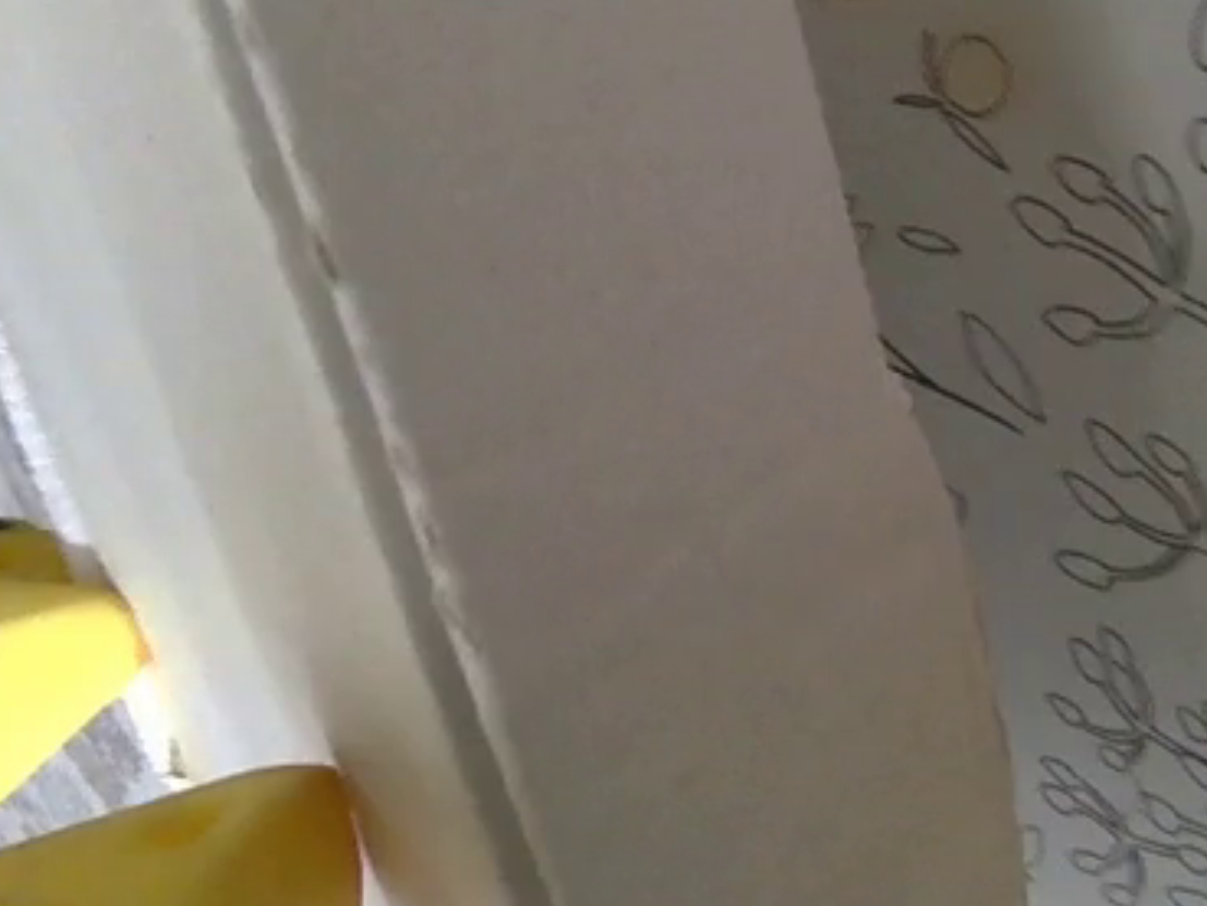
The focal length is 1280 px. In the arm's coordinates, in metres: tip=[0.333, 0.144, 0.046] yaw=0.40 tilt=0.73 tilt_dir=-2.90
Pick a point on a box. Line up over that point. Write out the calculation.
Box: pixel (623, 302)
Spot straight below the gripper: (807, 819)
Error right in the image: about 0.000 m
Error up in the image: about 0.043 m
Image right, in the arm's axes = (cos(yaw), sin(yaw)) = (cos(0.40), sin(0.40)) = (0.921, 0.389)
Image up, in the arm's axes = (-sin(yaw), cos(yaw)) = (-0.389, 0.921)
Move = error right * image right + error up * image up = 0.000 * (0.921, 0.389) + 0.043 * (-0.389, 0.921) = (-0.017, 0.040) m
Goal = tip + move = (0.333, 0.144) + (-0.017, 0.040) = (0.316, 0.184) m
Length of the move = sqrt((-0.017)^2 + 0.040^2) = 0.043 m
Already lined up (within 0.02 m)? 0.043 >= 0.02, so no
